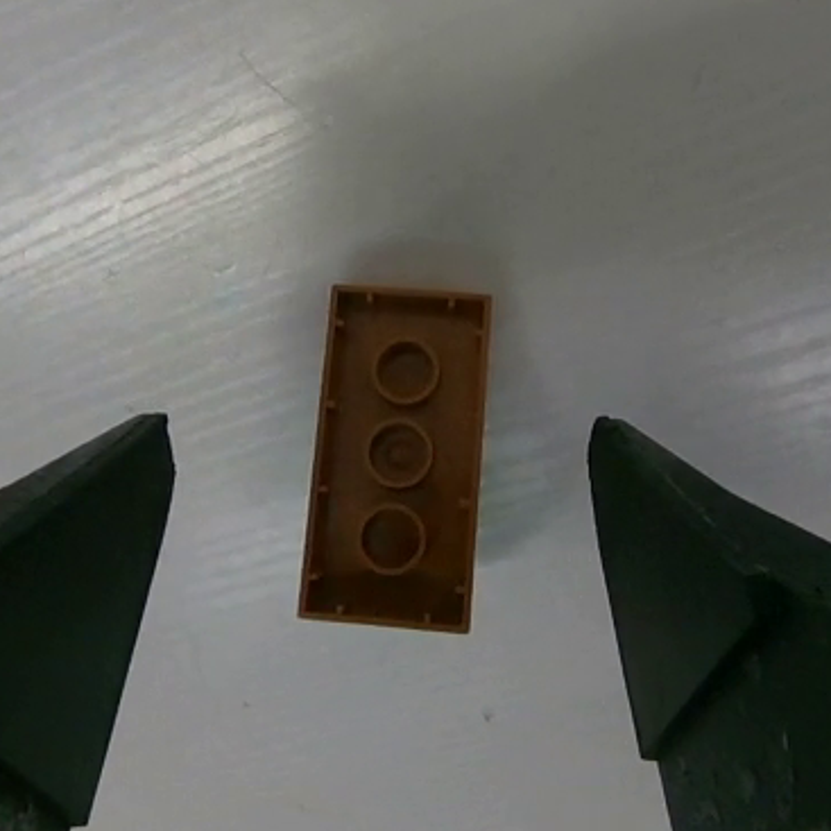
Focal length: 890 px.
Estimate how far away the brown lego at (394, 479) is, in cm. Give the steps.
Actual size ≈ 6.3 cm
Endpoints: (384, 624), (409, 290)
Size in pixels = √((409 - 384)² + (624 - 290)²) = 335 px
Distance = focal length × actual size / size in pixels = 890 × 6.3 / 335 = 16.7 cm
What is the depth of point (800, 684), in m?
0.068
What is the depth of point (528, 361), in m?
0.187
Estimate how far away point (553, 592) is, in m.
0.204
